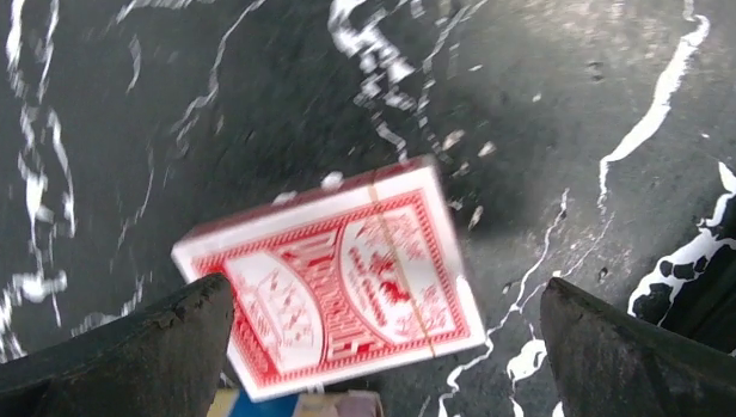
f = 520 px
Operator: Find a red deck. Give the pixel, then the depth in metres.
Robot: (338, 280), 0.170m
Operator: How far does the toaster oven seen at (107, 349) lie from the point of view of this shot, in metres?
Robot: Not in this picture.
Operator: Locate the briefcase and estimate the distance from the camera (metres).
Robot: Not in the image.
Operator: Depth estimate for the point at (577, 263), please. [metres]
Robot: Approximately 0.179m.
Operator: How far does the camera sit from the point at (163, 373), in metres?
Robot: Approximately 0.105m.
